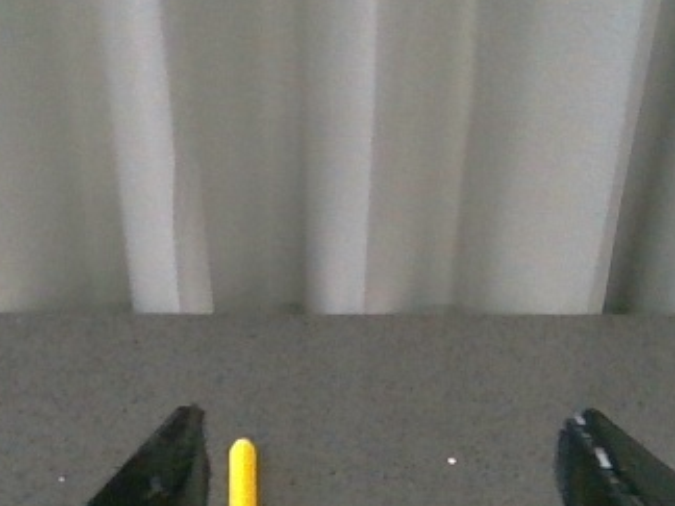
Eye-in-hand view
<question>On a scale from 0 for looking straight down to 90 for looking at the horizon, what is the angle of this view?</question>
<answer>roughly 62°</answer>
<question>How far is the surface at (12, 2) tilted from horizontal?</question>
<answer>roughly 87°</answer>
